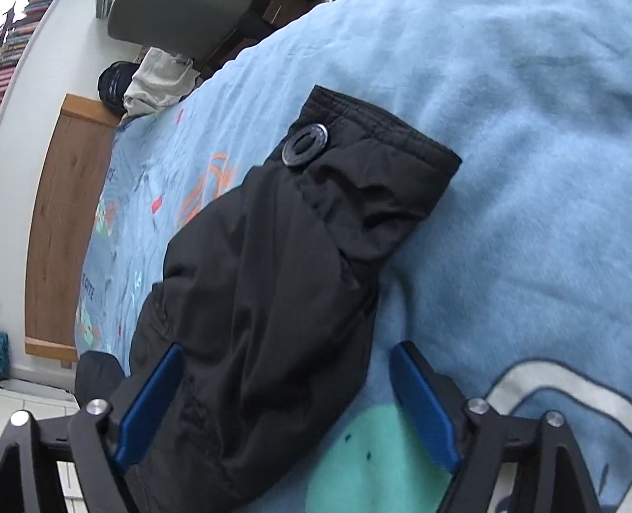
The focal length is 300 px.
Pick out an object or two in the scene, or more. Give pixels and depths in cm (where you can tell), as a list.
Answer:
- round snap button (306,145)
- sheet (538,175): 7.1 cm
- grey chair (174,13): 66.3 cm

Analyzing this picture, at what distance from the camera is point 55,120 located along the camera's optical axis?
1.004m

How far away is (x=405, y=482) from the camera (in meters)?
0.078

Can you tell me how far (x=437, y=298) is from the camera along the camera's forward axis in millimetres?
90

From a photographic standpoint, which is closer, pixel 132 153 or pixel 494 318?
pixel 494 318

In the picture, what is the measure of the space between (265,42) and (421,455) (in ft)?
1.242

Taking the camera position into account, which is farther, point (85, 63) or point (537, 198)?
point (85, 63)

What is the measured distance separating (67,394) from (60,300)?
692 millimetres

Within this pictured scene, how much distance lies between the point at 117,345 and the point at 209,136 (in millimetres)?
574

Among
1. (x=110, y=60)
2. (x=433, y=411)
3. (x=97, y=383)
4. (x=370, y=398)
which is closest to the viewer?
(x=433, y=411)

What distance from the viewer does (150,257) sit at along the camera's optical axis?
0.408m

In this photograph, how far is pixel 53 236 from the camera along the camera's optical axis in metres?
1.158

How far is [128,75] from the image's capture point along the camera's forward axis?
1.058 metres

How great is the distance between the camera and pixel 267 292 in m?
0.093

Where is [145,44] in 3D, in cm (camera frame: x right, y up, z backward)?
(-62.6, 82.6, -80.6)

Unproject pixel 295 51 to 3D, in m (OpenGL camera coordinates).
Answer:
(-0.013, 0.164, -0.201)

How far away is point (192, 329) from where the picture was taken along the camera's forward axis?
0.109 meters

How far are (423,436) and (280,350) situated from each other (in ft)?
0.165
